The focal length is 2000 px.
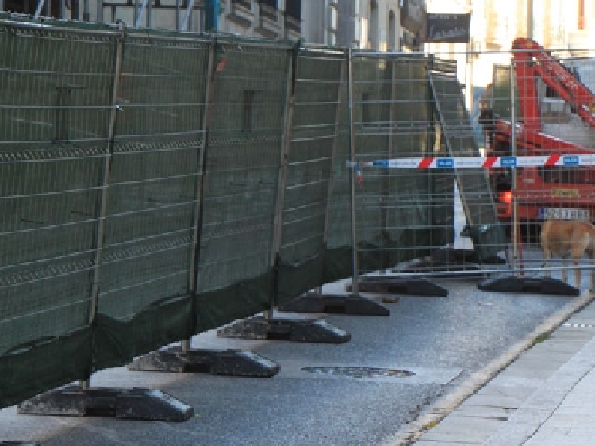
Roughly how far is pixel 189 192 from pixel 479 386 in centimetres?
197

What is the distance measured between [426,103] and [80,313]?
7.88m

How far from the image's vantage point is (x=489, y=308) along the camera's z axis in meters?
15.5

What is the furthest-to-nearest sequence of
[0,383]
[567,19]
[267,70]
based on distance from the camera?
[567,19]
[267,70]
[0,383]

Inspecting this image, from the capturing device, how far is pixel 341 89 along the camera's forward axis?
14.6 m

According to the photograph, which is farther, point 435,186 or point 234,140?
point 435,186

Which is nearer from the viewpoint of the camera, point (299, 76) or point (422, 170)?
point (299, 76)

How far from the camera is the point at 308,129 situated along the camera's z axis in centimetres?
1350

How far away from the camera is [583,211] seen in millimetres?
17311

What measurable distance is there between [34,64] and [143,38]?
1440mm

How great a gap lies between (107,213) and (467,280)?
27.7 feet

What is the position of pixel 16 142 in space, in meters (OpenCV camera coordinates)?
(-1.17, -0.34, 8.37)

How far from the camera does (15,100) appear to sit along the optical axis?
326 inches

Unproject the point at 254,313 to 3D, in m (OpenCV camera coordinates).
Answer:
(-0.26, 0.56, 12.35)

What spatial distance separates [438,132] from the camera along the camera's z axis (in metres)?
17.0

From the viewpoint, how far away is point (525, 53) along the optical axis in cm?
1677

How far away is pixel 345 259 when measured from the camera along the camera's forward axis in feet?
49.0

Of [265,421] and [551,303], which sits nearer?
[265,421]

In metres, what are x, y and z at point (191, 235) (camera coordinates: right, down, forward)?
(-0.58, 0.07, 10.93)

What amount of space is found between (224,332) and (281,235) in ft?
2.67

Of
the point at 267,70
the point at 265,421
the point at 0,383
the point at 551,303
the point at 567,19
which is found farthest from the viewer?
the point at 567,19

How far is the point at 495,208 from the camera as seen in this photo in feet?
56.5

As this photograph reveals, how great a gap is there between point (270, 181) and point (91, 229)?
3276 millimetres
